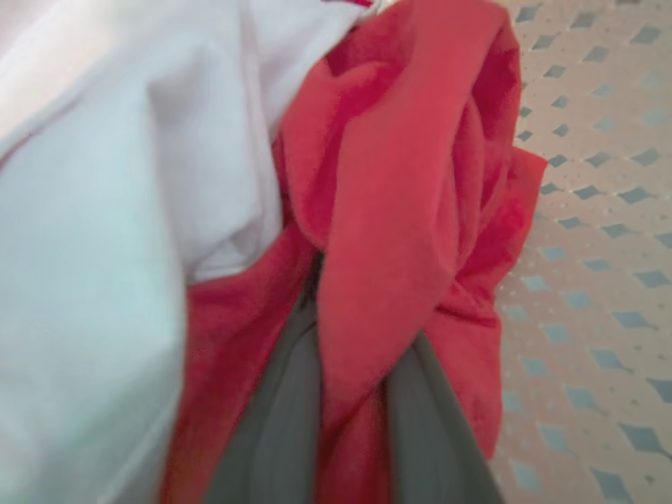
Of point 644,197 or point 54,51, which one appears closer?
point 644,197

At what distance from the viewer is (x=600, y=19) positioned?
0.336 feet

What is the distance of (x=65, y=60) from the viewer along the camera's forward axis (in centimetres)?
13.4

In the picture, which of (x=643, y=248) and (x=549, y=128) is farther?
(x=549, y=128)

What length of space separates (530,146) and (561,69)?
0.088 ft

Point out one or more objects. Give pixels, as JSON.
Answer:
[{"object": "red clothing", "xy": [386, 209]}]

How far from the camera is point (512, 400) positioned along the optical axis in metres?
0.092

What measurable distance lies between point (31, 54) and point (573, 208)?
0.204 metres

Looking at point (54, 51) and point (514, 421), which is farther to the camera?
point (54, 51)

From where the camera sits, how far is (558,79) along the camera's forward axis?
0.118 m

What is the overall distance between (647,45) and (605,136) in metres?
0.026

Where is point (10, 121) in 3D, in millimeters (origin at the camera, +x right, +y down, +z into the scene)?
(-127, -51, 131)

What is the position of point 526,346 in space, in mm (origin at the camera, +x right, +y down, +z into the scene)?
(56, 28, 97)

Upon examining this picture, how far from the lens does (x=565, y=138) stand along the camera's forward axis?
116 millimetres

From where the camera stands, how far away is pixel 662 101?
91 mm

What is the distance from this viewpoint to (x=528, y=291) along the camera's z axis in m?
0.105

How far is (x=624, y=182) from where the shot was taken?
9.6cm

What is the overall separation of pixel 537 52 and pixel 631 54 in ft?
0.107
